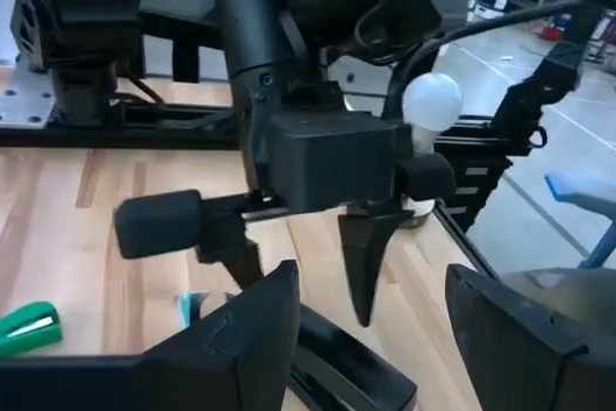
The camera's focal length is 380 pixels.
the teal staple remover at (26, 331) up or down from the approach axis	Down.
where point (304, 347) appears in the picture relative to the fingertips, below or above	Below.
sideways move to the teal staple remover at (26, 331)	197 millimeters left.
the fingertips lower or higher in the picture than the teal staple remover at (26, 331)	Higher.
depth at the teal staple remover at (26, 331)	221 millimeters.
